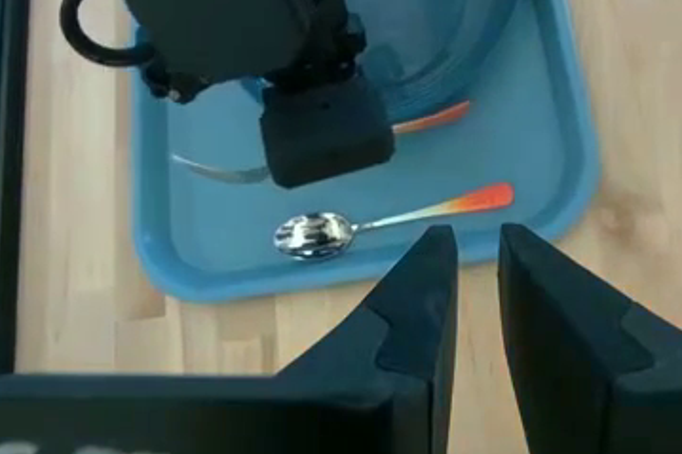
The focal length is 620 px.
fingertip distance (the orange handle at <439, 118>)	33.4 cm.
